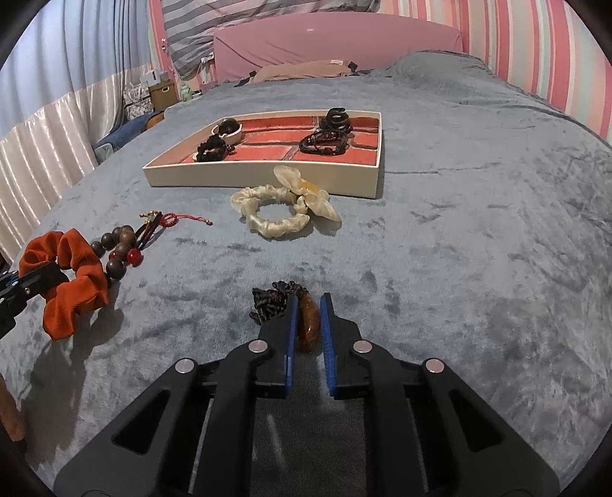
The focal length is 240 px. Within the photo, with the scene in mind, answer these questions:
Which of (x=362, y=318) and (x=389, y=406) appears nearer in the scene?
(x=389, y=406)

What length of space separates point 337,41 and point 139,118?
1.671 meters

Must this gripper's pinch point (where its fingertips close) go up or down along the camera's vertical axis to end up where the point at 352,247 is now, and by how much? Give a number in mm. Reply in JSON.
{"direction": "up", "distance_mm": 34}

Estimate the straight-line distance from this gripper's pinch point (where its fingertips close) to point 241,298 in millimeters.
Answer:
49

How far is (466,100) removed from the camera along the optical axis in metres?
0.525

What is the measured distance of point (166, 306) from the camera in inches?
5.80

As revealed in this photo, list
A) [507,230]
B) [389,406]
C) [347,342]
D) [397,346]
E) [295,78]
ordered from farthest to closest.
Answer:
[295,78] > [507,230] > [397,346] > [347,342] > [389,406]

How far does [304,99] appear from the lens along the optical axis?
0.627 m

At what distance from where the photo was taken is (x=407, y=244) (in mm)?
177

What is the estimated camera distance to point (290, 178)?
190 millimetres

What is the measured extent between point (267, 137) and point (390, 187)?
0.251 meters

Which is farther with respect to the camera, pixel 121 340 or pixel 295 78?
pixel 295 78

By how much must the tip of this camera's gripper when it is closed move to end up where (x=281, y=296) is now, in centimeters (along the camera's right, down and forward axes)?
(-1.5, -0.6, 0.4)

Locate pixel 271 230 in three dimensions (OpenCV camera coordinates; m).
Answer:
(-0.028, -0.010, 0.185)

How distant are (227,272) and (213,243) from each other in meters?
0.038

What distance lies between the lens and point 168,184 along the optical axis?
290 millimetres

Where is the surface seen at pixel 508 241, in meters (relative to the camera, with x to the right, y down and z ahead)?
(0.189, -0.002, 0.161)

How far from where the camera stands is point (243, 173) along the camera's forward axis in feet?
0.801

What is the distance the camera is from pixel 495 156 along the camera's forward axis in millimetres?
281

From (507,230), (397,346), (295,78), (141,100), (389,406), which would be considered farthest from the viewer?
(141,100)

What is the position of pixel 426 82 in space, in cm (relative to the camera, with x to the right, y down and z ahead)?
(55.2, -73.9, 79.6)

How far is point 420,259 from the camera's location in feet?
0.539

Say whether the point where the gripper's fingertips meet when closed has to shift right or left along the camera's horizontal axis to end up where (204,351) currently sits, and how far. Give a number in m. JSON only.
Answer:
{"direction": "left", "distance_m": 0.063}

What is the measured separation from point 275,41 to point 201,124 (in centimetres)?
140.6

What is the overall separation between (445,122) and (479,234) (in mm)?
408

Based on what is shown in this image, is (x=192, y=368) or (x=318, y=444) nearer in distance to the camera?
(x=192, y=368)

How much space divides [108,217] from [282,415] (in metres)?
0.350
